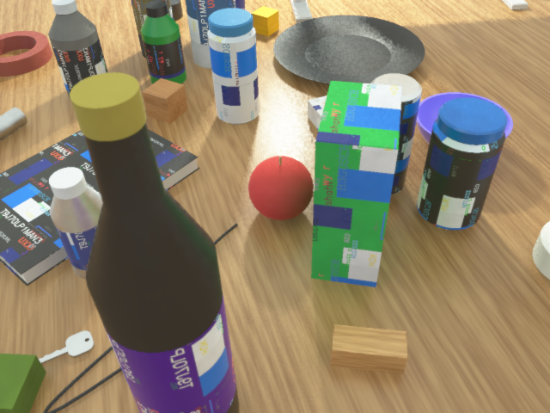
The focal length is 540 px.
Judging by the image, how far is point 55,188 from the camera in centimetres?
47.8

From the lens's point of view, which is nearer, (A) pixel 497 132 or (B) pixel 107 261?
(B) pixel 107 261

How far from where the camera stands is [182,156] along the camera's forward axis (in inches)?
26.12

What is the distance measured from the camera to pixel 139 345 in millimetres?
308

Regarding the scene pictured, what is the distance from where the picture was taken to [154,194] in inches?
10.56

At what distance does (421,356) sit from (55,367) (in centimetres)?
32.3

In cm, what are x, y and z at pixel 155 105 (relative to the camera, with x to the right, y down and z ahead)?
(-16.5, -13.9, 73.9)

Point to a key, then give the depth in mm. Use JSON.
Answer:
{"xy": [73, 347], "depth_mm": 486}

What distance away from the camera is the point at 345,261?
1.686 feet

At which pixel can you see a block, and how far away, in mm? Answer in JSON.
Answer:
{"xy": [369, 348], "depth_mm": 451}

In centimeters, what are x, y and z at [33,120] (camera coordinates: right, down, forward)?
(-34.4, -12.3, 76.5)

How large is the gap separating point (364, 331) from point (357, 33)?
61.7 centimetres

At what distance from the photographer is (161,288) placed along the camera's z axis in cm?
28.5

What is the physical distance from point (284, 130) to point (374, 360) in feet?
1.21

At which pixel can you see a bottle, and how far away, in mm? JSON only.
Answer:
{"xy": [162, 44], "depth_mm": 773}

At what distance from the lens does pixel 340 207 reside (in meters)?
0.47

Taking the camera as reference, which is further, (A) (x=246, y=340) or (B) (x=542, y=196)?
(B) (x=542, y=196)

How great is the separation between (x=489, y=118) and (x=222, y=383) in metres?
0.35

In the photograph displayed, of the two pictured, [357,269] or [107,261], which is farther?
[357,269]

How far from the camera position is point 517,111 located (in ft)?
2.46
